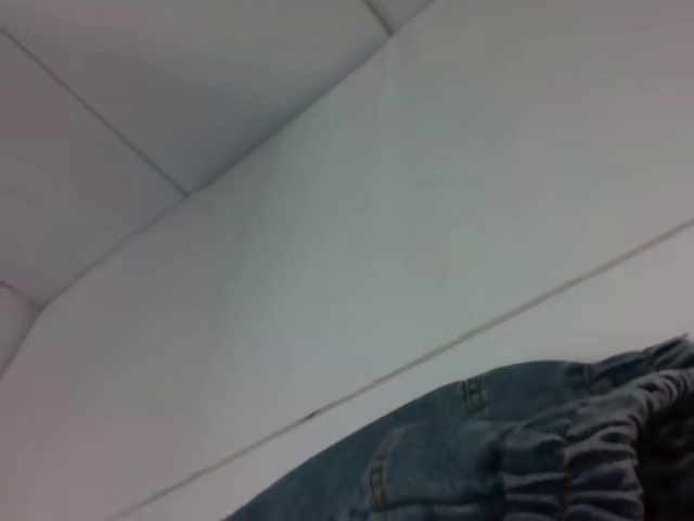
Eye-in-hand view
Operator: What distance separates the surface at (63, 122) from the camera? I need it in centimeters.
Robot: 92.3 cm
Operator: Which one is deeper in the image, the surface at (578, 124) or the surface at (652, 156)?
Robot: the surface at (578, 124)
Operator: How far from the camera would you say the surface at (415, 276) is? I need it in centimeters.
Robot: 45.0 cm
